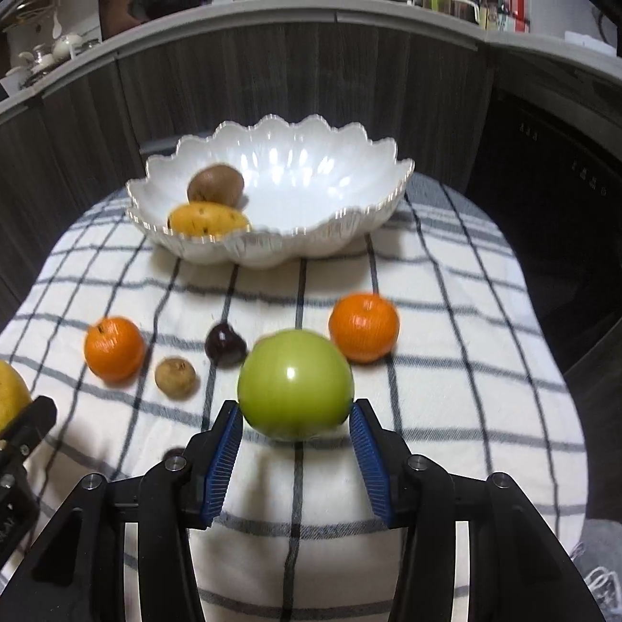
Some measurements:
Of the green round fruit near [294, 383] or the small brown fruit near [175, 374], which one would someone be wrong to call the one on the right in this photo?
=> The small brown fruit
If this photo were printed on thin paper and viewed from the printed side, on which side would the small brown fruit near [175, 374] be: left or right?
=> Left
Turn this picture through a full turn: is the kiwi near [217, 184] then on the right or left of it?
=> Left
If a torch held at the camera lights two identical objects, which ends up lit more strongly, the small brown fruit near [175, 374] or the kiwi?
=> The small brown fruit
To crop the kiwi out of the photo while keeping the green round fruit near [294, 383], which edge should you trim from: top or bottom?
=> Top
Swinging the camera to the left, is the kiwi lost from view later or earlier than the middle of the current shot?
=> Later
